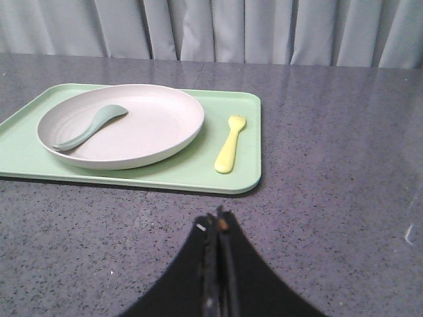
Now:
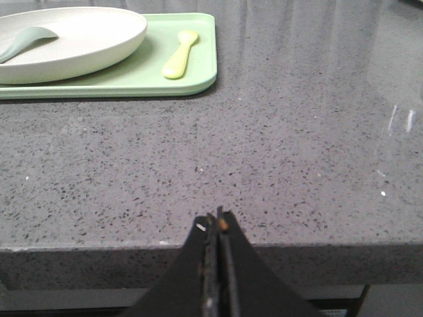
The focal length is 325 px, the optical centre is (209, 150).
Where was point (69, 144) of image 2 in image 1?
[141, 239]
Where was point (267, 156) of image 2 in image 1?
[299, 275]
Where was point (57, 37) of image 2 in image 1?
[128, 113]
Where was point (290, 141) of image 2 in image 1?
[319, 260]
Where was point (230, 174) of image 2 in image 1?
hidden
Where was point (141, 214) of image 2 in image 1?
out of view
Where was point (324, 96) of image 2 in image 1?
[353, 208]
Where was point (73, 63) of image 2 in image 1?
[145, 159]
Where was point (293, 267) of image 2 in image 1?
out of view
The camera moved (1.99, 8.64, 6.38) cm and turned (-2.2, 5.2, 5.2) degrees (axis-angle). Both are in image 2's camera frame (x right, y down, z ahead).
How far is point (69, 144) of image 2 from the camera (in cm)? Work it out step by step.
Same point in image 1: (141, 239)
Lens distortion: small
With the camera's turn undone = (141, 239) rotated by (2.2, -5.2, -5.2) degrees = (118, 235)
Shift in y = 235 - 144 = 91 px
Pixels from centre = 235 - 150 = 85 px
Depth = (focal length * move down - pixels from centre * move ahead) / shift = (325 * 8.64 - 85 * 6.38) / 91 = (2808 - 542.3) / 91 = 2265.7 / 91 = 24.9 cm
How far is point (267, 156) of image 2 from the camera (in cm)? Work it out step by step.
Same point in image 1: (299, 275)
Lens distortion: small
With the camera's turn undone = (299, 275) rotated by (2.2, -5.2, -5.2) degrees = (277, 251)
Shift in y = 251 - 156 = 95 px
Pixels from centre = 251 - 150 = 101 px
Depth = (focal length * move down - pixels from centre * move ahead) / shift = (325 * 8.64 - 101 * 6.38) / 95 = (2808 - 644.38) / 95 = 2163.62 / 95 = 22.8 cm
